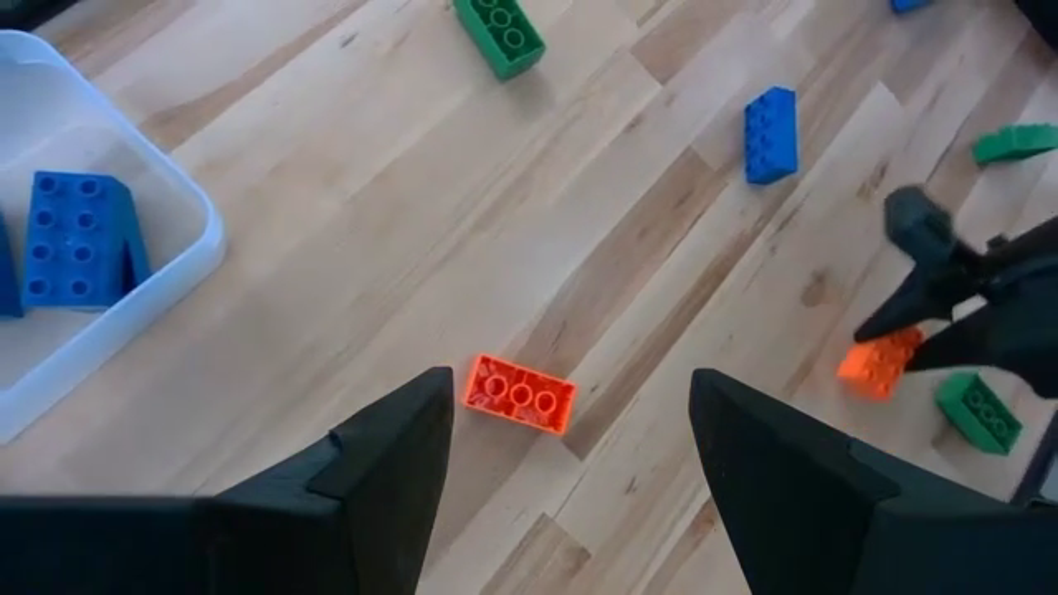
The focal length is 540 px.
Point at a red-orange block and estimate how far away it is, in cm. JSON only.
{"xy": [518, 394], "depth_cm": 32.3}
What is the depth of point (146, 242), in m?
0.297
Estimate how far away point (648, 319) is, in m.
0.375
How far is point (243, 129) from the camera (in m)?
0.318
